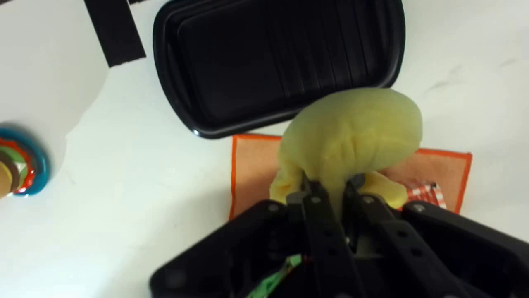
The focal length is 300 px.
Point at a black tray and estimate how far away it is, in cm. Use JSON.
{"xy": [254, 56], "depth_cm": 33.9}
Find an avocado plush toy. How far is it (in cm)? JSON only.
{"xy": [353, 133], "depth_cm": 14.5}
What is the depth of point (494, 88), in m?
0.327
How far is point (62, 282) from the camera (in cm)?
46.6
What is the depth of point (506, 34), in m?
0.311
